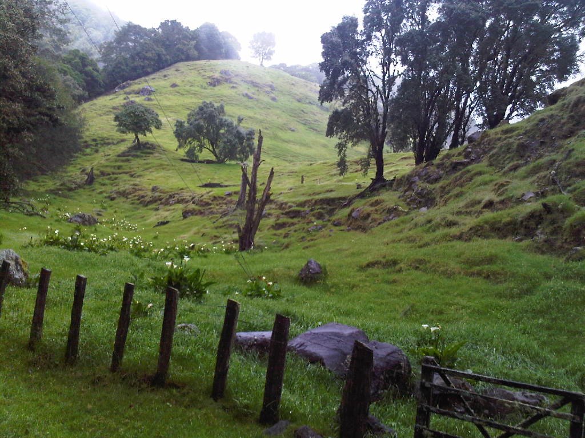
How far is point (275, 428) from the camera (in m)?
5.727
